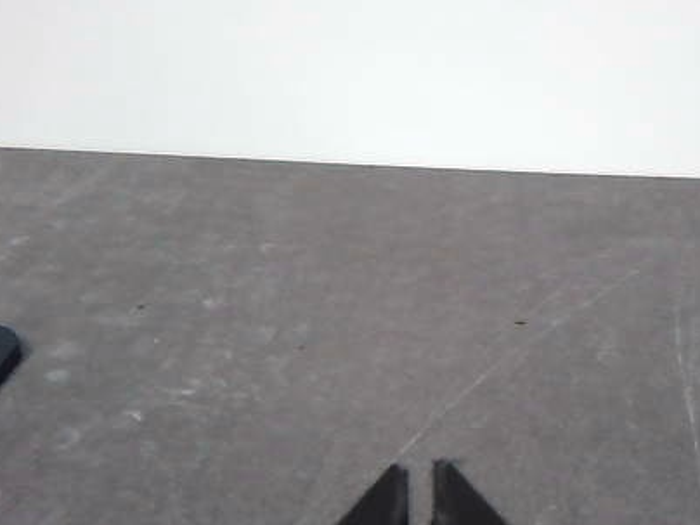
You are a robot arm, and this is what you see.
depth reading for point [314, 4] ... 67.9 centimeters
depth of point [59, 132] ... 74.6 centimeters
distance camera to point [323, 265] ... 53.2 centimeters
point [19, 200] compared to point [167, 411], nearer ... Point [167, 411]
